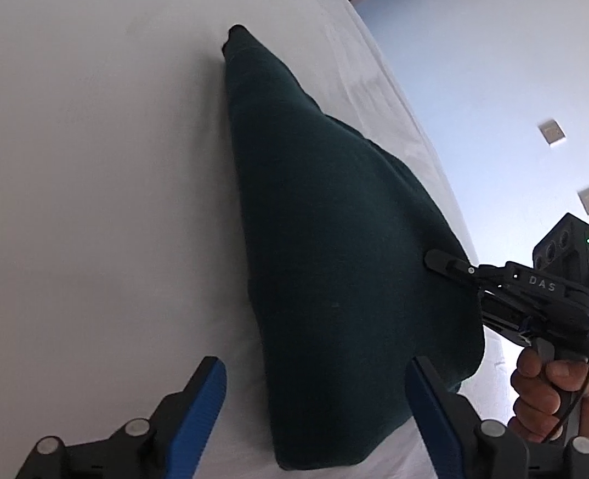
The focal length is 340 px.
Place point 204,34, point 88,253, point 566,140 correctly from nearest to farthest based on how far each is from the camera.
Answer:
point 88,253, point 204,34, point 566,140

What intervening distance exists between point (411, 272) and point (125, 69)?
25.0 cm

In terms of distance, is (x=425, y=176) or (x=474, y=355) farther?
(x=425, y=176)

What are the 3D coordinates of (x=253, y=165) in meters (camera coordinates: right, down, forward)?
(-0.025, -0.045, 0.198)

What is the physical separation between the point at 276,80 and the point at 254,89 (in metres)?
0.02

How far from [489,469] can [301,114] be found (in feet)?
0.70

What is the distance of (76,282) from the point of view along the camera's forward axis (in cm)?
13.4

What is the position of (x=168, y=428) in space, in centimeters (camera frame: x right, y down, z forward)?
(-3.2, 4.6, 7.0)

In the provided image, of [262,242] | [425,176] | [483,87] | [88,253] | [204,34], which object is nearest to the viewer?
[88,253]

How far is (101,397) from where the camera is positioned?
0.390 feet

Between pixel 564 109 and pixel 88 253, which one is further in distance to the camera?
pixel 564 109

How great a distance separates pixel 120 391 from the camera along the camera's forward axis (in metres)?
0.13

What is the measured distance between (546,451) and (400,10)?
2155 mm

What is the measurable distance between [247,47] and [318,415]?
0.917ft

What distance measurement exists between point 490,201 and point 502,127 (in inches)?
13.15

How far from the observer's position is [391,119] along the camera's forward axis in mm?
512

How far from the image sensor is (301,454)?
145 millimetres

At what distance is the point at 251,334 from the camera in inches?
7.48

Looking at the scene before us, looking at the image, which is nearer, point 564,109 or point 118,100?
point 118,100

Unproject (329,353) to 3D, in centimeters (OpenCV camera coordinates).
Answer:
(1.7, 5.5, 15.6)

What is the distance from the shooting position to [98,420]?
113 millimetres

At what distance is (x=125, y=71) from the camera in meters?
0.20

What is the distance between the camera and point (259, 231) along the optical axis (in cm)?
18.4
